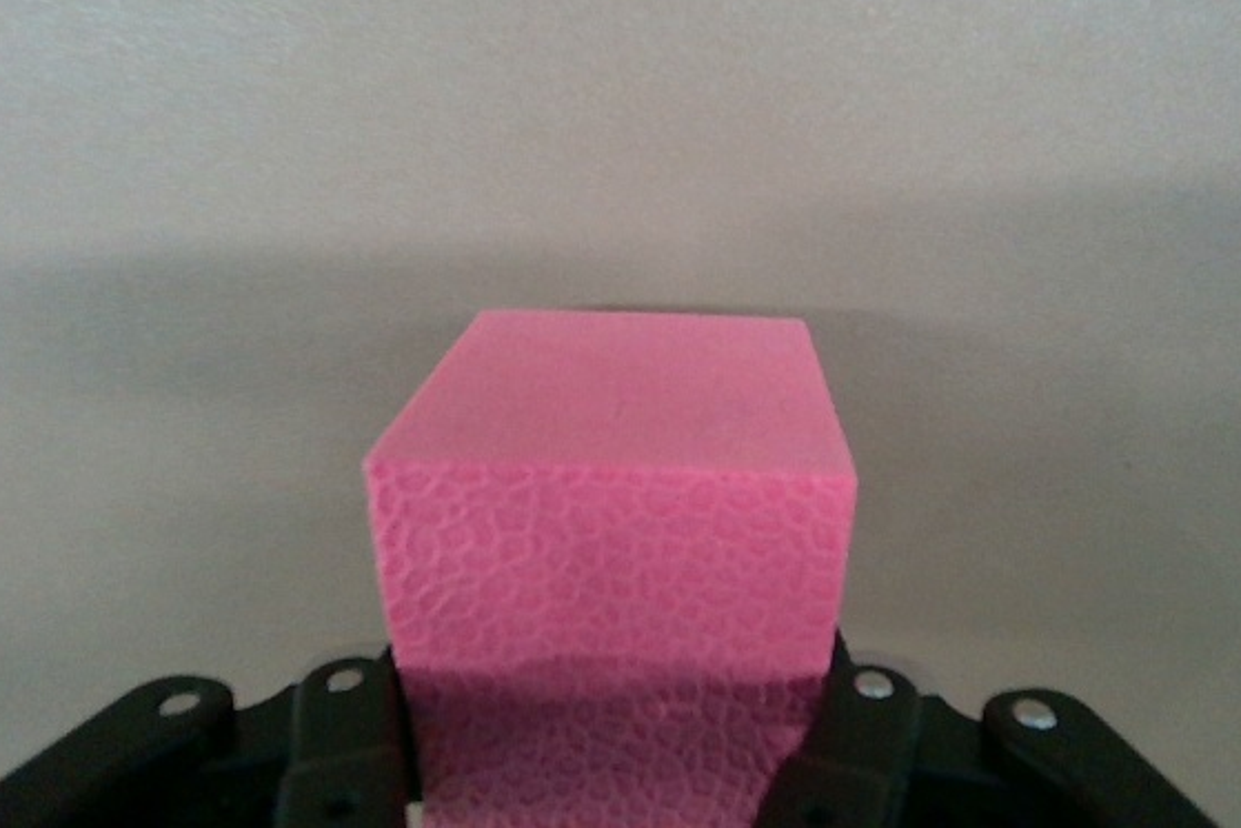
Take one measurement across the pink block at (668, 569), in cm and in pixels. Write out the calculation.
Actual size ≈ 5.8 cm
Endpoints: (380, 569), (842, 569)
Size in the image = 842 - 380 = 462 px
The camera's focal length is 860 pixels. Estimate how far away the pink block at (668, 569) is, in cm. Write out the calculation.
Distance = focal length * actual size / size in the image = 860 * 5.8 / 462 = 10.8 cm
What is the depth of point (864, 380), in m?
0.185
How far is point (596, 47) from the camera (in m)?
0.167
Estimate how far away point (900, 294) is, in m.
0.181
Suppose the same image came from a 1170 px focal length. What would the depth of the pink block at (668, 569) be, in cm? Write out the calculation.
Distance = focal length * actual size / size in the image = 1170 * 5.8 / 462 = 14.7 cm
